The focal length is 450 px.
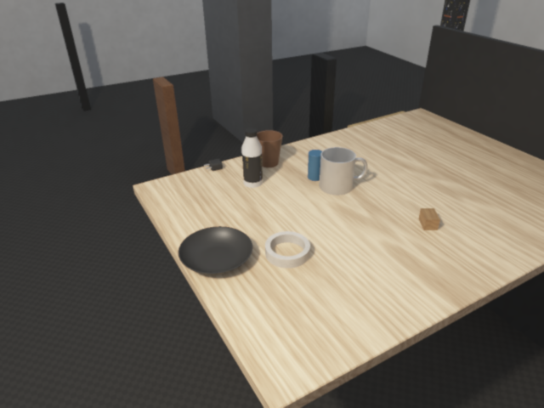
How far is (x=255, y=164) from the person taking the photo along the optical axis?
1.177 m

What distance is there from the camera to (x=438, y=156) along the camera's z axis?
4.434 ft

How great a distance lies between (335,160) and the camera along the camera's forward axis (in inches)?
47.96

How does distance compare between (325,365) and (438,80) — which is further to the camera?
(438,80)

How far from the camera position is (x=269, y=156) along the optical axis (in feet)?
4.202

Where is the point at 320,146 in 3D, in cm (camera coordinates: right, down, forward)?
(15.5, -18.2, 141.9)

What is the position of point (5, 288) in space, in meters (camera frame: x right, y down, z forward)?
(-1.065, 0.338, 1.787)

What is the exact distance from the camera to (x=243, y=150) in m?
1.164

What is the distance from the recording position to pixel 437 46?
153.5 centimetres

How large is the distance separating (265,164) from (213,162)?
0.150 m

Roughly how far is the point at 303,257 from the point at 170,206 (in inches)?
15.61

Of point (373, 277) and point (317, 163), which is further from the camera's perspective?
point (317, 163)

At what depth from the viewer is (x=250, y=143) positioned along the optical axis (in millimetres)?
1151

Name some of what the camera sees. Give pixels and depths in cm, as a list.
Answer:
- mug (338,172): 114.0 cm
- cup (269,148): 126.2 cm
- bowl (215,250): 98.7 cm

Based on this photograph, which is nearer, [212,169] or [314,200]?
[314,200]

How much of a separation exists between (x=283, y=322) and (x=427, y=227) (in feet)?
1.436

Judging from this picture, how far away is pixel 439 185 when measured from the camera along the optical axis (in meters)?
1.212

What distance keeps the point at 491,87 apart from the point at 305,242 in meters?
0.874
